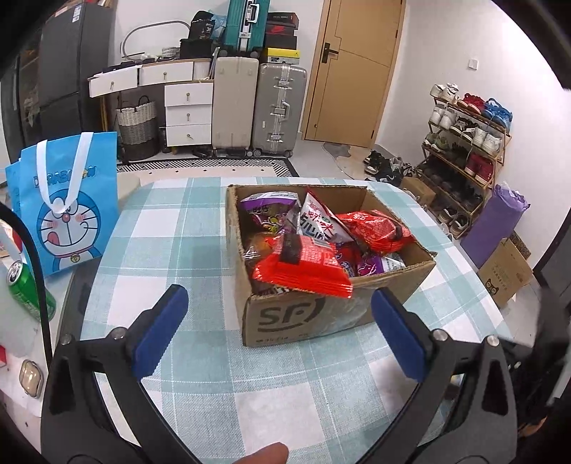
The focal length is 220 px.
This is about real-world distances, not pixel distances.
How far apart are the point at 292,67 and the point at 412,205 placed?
1.599m

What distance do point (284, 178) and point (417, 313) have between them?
17.06 inches

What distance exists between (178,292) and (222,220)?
1.202 feet

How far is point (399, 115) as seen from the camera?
2.466 m

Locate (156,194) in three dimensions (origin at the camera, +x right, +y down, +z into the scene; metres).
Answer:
(-0.308, -0.074, 0.489)

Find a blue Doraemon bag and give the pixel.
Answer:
(67, 203)

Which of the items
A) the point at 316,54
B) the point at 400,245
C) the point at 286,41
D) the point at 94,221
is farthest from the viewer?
the point at 316,54

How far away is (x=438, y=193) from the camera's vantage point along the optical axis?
1.736 metres

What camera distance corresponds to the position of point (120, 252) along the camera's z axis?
1.103 feet

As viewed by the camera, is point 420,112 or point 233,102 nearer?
point 233,102

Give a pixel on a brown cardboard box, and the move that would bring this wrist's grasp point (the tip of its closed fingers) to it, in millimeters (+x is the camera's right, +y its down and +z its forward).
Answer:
[303, 317], offset (26, 64, 86)

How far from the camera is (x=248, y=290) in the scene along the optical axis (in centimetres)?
18.5

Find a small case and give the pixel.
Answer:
(30, 378)

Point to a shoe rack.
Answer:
(464, 160)

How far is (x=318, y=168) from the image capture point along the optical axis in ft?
6.641

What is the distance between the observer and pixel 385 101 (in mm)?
2600

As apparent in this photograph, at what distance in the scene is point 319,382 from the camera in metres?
0.230

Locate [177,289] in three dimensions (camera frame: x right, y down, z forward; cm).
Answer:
(-5.1, 3.3, 9.9)

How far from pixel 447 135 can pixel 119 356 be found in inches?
98.76

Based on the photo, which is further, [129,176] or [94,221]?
[129,176]

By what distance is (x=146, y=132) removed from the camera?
1683mm

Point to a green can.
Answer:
[28,289]
